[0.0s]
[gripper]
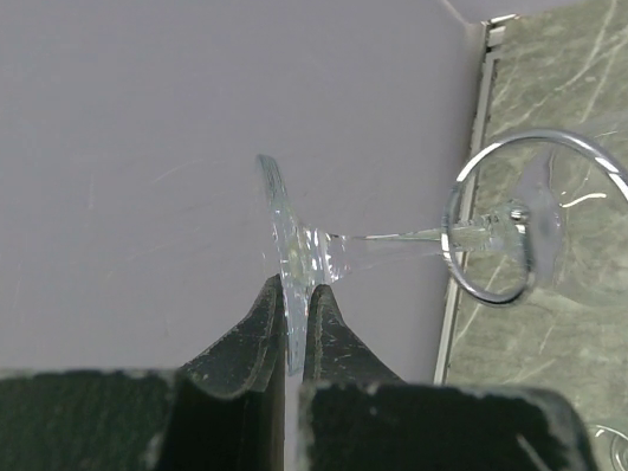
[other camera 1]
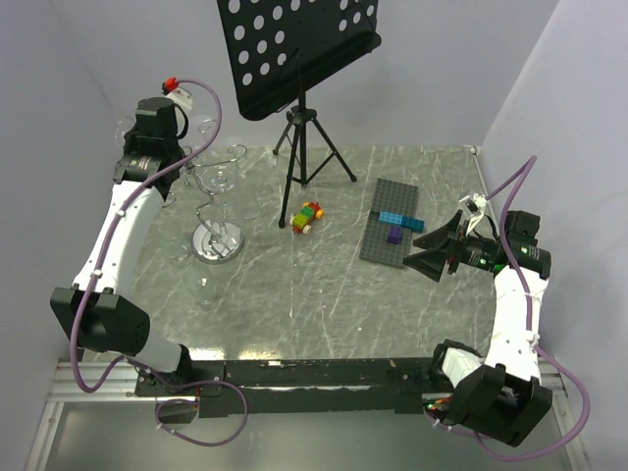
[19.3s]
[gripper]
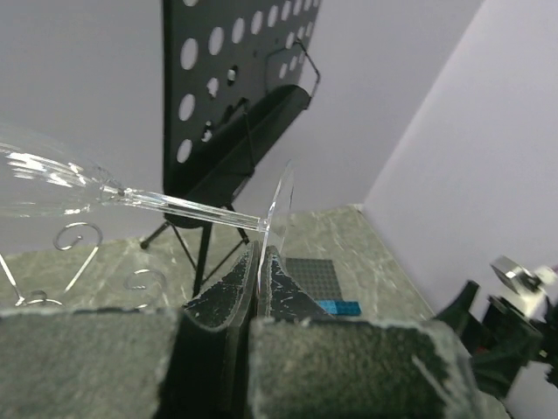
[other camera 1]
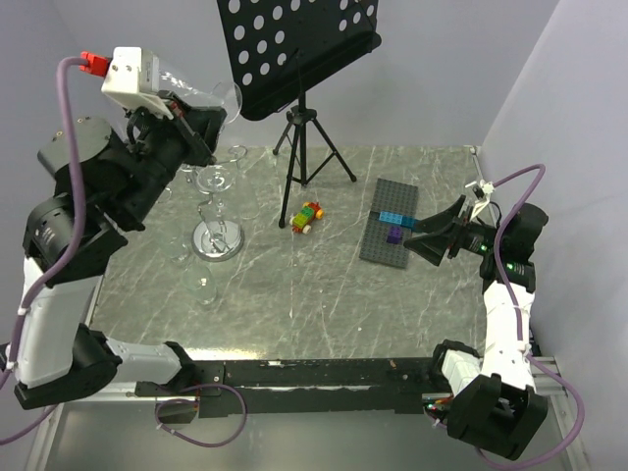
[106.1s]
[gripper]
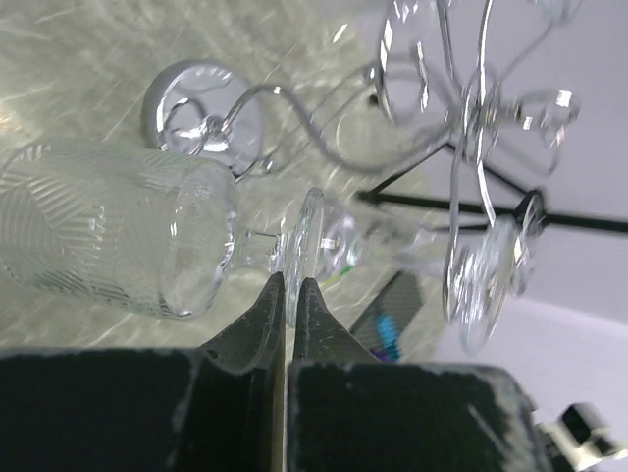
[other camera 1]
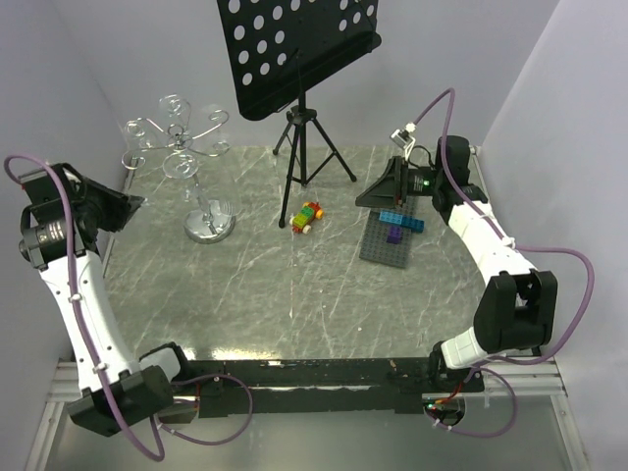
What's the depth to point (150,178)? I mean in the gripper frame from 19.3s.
Approx. 29.4 in
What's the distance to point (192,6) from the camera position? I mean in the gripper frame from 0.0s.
Approx. 13.5 in
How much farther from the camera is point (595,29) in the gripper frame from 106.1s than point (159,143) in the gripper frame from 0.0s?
4.8 in
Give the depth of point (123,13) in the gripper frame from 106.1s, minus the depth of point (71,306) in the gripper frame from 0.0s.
2.5 in
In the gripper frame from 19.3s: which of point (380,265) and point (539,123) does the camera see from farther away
Point (380,265)
